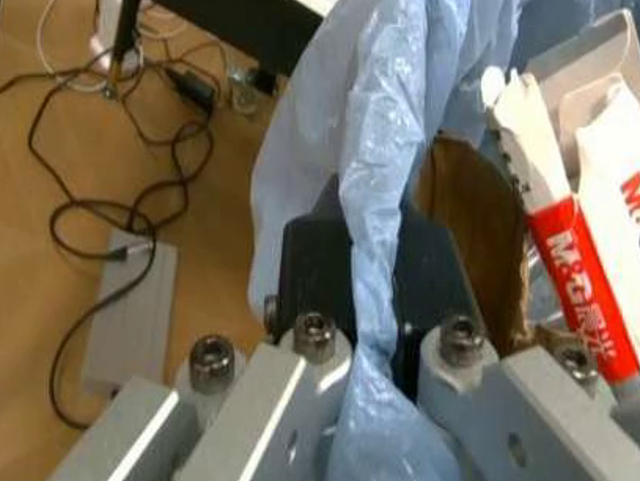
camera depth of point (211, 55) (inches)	58.4
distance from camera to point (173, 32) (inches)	57.5
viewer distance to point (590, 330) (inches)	5.1
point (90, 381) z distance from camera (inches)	34.0
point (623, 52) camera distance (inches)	4.7
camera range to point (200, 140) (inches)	51.3
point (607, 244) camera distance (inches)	4.8
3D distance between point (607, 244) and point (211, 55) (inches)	58.0
